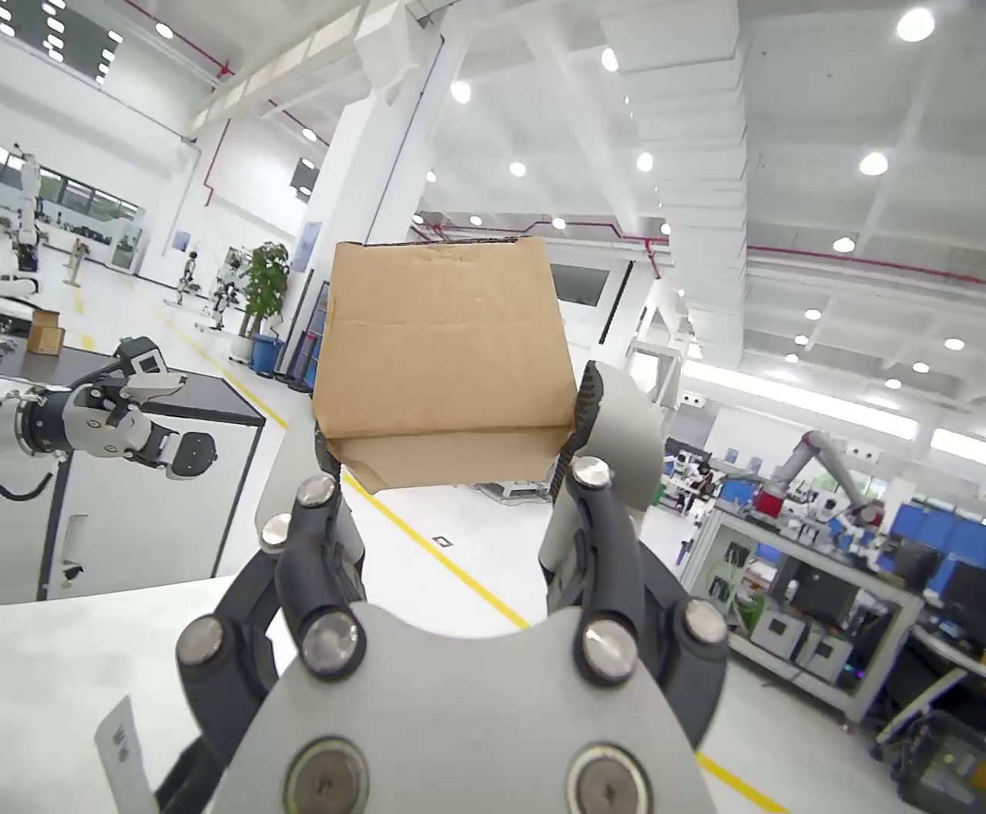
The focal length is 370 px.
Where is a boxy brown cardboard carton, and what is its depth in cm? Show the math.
Pixel: (447, 377)
Edge pixels: (318, 368), (569, 360)
Apparent size = sqrt((569 - 318)^2 + (368 - 360)^2) = 251 px
True size: about 7.7 cm
Distance = focal length * true size / apparent size = 370 * 7.7 / 251 = 11.4 cm
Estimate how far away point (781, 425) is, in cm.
569.9
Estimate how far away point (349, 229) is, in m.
4.872
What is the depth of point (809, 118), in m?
3.277
